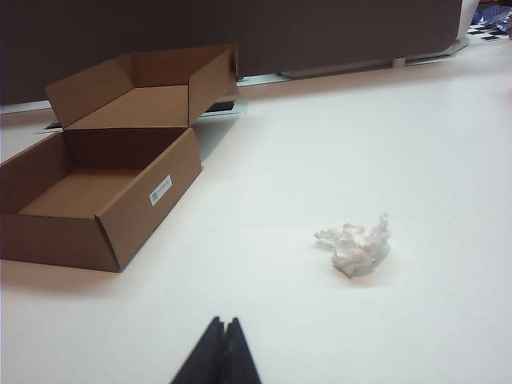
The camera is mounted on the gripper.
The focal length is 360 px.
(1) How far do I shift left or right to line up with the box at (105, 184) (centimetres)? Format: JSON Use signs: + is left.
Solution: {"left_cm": 19.8}
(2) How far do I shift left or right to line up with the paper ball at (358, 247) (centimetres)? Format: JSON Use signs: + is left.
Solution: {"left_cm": -8.6}
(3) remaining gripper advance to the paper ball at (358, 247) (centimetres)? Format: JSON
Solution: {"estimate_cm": 17.1}
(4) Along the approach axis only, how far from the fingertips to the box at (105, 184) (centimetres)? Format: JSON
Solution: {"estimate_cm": 33.8}
